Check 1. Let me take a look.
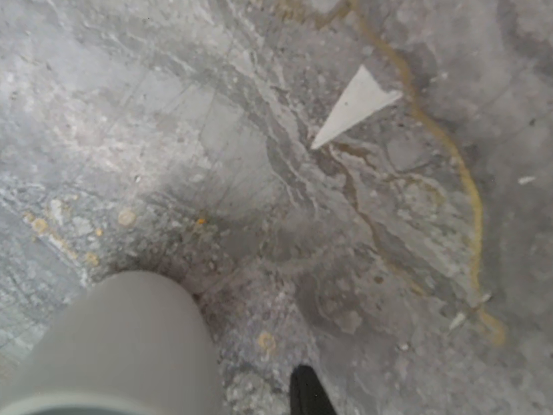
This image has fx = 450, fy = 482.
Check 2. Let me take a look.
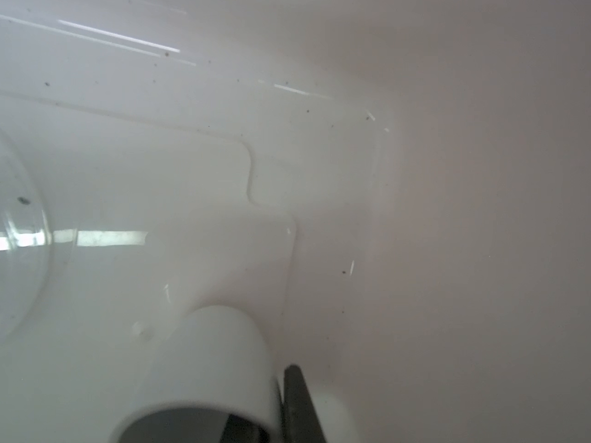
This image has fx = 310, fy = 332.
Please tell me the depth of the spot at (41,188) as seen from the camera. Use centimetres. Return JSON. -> {"result_cm": 8.9}
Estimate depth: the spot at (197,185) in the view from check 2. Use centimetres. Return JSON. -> {"result_cm": 10.0}
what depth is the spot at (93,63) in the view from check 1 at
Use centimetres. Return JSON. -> {"result_cm": 9.0}
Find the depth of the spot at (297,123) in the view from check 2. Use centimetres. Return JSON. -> {"result_cm": 10.3}
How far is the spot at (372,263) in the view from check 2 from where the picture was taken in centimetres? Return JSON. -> {"result_cm": 12.5}
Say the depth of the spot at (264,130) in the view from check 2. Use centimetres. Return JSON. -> {"result_cm": 10.1}
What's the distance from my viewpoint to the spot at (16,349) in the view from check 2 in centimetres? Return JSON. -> {"result_cm": 9.8}
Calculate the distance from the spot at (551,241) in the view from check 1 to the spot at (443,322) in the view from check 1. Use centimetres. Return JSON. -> {"result_cm": 2.9}
